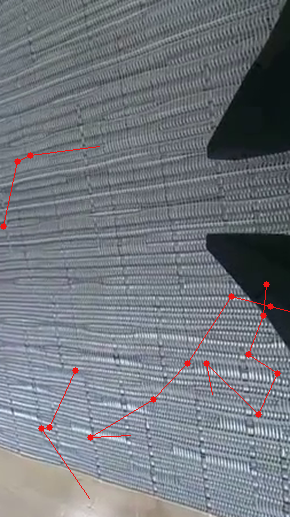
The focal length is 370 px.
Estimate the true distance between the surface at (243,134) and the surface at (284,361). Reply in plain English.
The direct distance between the surface at (243,134) and the surface at (284,361) works out to 7.7 cm.

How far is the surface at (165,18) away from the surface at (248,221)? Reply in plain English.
The estimated distance from the surface at (248,221) to the surface at (165,18) is 7.3 cm.

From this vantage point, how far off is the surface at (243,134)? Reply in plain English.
The photo places the surface at (243,134) at a depth of 8.1 cm.

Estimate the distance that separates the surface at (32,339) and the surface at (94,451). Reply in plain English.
The direct distance between the surface at (32,339) and the surface at (94,451) works out to 5.9 cm.

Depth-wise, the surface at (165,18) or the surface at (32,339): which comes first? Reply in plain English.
For the surface at (165,18) versus the surface at (32,339), closer to the camera is the surface at (165,18).

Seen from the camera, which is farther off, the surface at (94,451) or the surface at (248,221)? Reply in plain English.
Out of the surface at (94,451) and the surface at (248,221), the one further from the camera is the surface at (94,451).

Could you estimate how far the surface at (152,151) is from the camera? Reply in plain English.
The photo places the surface at (152,151) at a depth of 13.1 cm.

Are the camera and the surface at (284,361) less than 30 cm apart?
Yes

